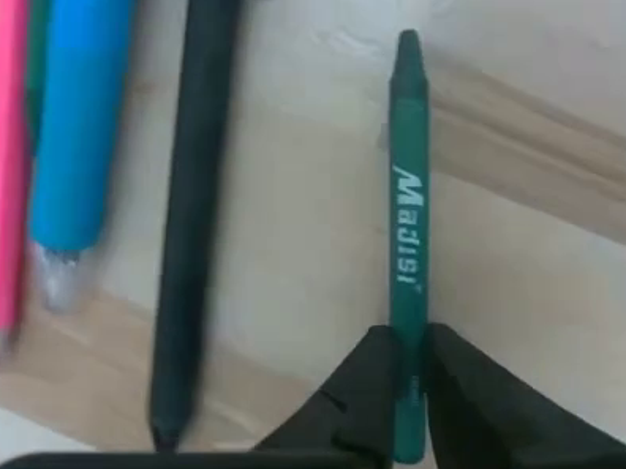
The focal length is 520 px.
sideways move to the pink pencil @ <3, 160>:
0.08m left.
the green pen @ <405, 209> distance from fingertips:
0.03m.
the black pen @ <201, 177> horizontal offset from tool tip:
0.04m left.
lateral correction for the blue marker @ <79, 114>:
Left.
